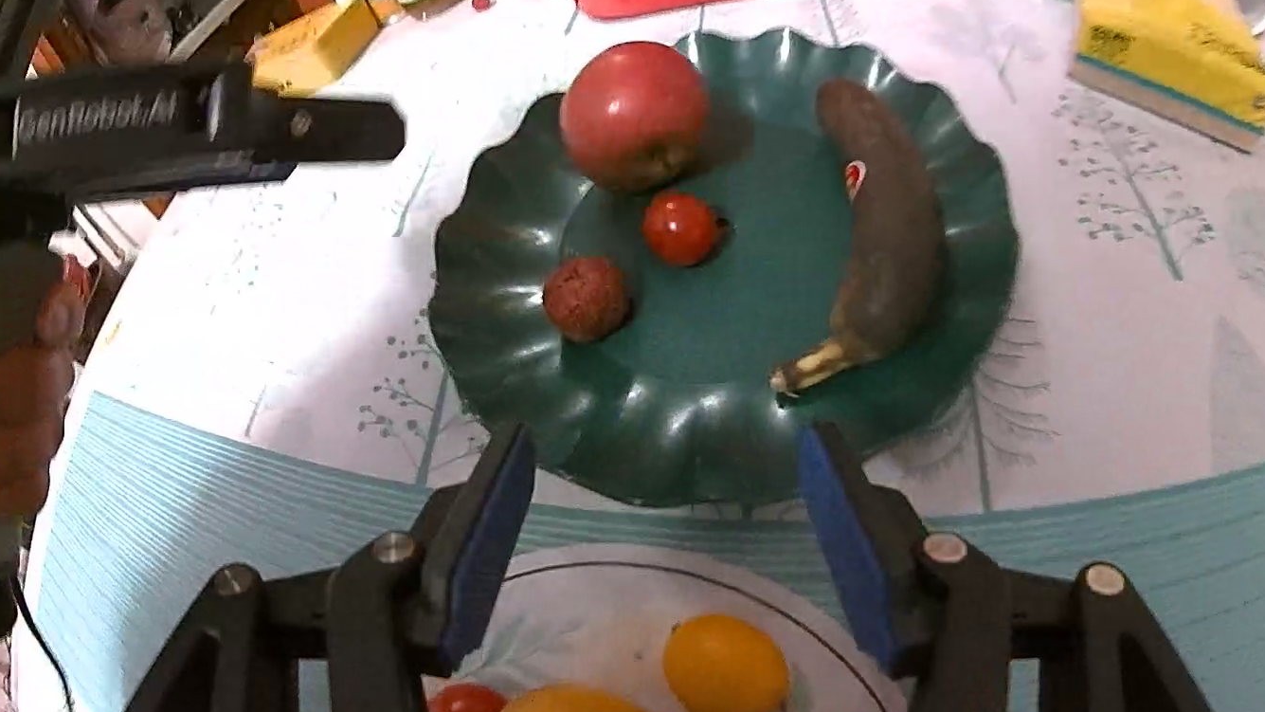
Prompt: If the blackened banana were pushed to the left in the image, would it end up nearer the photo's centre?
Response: yes

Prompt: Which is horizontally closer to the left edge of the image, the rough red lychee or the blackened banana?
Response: the rough red lychee

